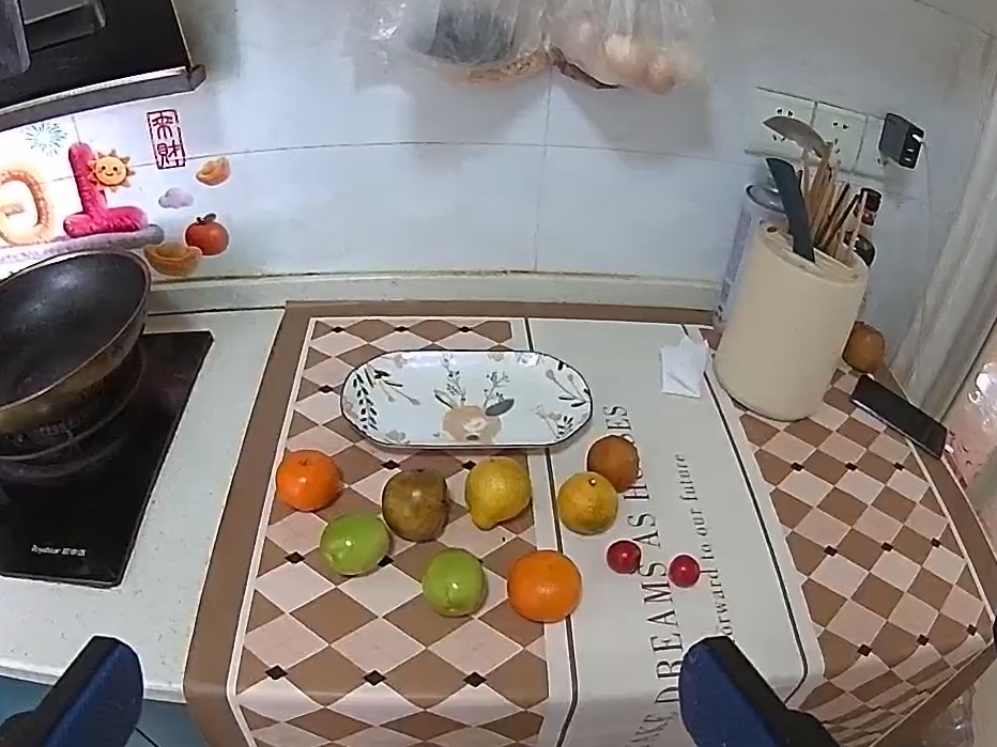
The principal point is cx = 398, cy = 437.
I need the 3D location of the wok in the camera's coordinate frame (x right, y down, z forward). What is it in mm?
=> (-480, -132, 745)
